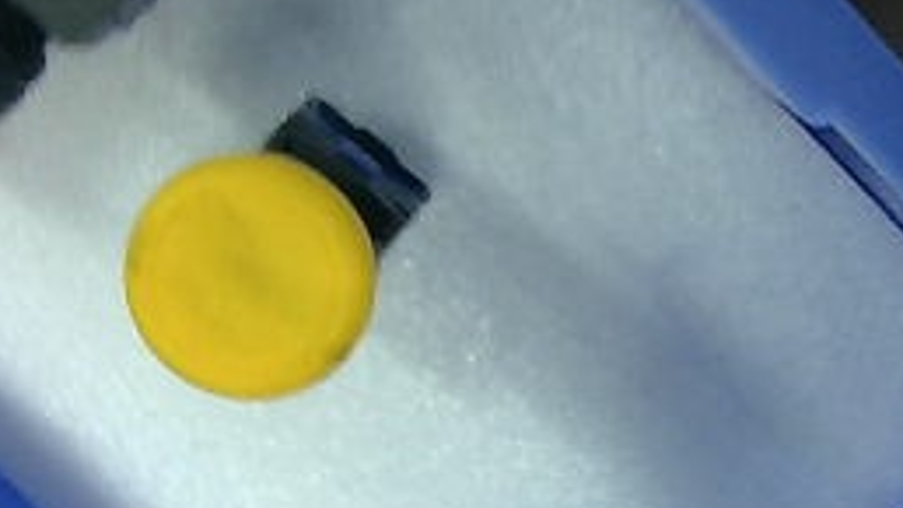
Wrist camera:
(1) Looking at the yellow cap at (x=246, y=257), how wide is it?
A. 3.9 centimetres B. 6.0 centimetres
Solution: A. 3.9 centimetres
